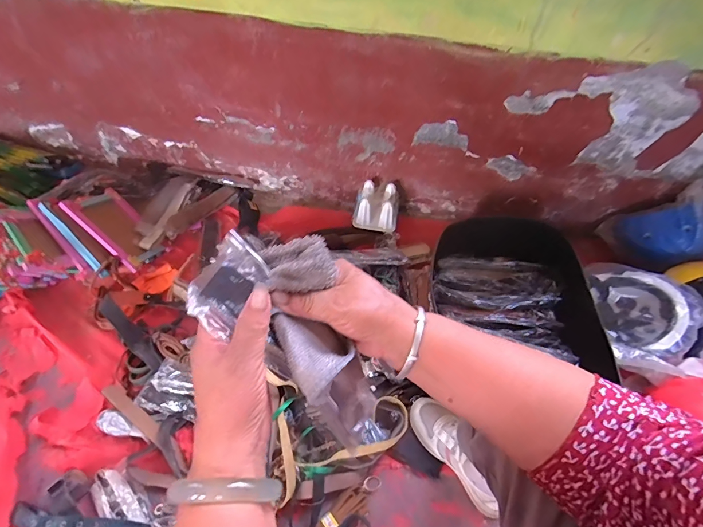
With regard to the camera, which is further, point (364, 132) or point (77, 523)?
point (364, 132)

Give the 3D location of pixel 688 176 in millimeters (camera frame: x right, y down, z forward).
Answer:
(828, -215, 933)

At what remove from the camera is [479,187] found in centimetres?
105.7

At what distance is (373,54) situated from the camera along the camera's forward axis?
81.4cm

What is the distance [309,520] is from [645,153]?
1081mm

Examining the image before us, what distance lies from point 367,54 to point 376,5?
89mm

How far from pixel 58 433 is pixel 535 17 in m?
1.245

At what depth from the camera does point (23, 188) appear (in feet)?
3.590

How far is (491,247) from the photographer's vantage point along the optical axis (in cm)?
99.7

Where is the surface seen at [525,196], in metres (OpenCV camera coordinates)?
(0.482, -0.187, 1.053)

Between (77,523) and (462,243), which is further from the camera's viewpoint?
(462,243)

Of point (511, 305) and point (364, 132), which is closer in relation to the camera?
point (511, 305)

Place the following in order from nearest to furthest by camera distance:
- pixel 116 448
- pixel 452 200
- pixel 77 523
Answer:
pixel 77 523 < pixel 116 448 < pixel 452 200

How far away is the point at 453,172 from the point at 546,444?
2.762 feet

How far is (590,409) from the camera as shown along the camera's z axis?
29.3cm

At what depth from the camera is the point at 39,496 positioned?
70.5 cm

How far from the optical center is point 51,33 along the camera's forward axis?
90.3 centimetres

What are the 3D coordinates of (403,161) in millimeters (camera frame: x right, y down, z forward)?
(143, -278, 1037)

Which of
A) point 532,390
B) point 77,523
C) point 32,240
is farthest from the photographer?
point 32,240

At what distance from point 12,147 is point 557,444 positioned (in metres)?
1.596

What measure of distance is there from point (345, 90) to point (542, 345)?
747 millimetres

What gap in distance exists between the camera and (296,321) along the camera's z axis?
0.307 meters

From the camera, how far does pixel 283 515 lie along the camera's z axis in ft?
2.259
